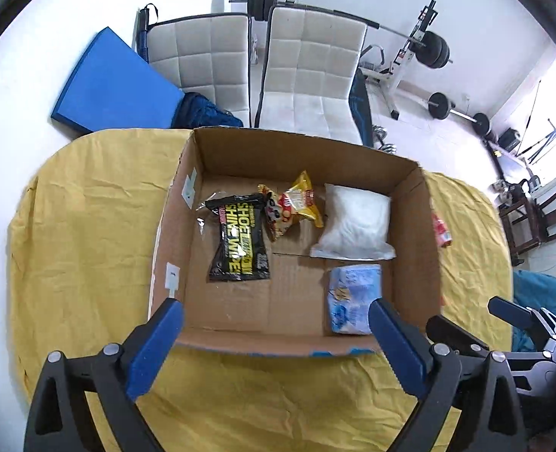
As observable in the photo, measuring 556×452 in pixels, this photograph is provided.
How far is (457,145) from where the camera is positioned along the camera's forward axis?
1.639m

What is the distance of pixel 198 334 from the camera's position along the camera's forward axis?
244 mm

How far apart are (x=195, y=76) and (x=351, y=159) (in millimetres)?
713

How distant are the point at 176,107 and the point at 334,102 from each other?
0.664m

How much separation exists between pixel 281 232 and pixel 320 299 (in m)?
0.110

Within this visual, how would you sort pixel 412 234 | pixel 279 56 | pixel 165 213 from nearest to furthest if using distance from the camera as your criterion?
pixel 165 213 < pixel 412 234 < pixel 279 56

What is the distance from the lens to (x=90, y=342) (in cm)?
24.2

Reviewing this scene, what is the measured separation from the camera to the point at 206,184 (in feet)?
1.157

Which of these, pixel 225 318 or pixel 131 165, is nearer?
pixel 225 318

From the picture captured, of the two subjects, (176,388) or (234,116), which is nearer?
(176,388)

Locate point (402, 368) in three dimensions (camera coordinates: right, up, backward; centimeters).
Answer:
(4.9, -5.5, -6.9)

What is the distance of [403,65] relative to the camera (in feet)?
4.486

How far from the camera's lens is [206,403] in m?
0.245

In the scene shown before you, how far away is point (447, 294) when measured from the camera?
0.345 metres

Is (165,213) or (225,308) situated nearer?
(165,213)

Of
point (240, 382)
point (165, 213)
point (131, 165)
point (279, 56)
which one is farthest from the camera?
point (279, 56)

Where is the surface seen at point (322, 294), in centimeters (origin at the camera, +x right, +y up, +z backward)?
(6.3, -9.8, -32.2)

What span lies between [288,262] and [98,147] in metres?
0.447

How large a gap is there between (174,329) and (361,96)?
5.496ft

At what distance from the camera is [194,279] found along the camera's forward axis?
0.304 metres

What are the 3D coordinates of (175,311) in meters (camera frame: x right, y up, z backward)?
(-0.049, -0.041, -0.099)

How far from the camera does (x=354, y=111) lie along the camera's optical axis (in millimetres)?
1308

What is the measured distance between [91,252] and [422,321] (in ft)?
1.668
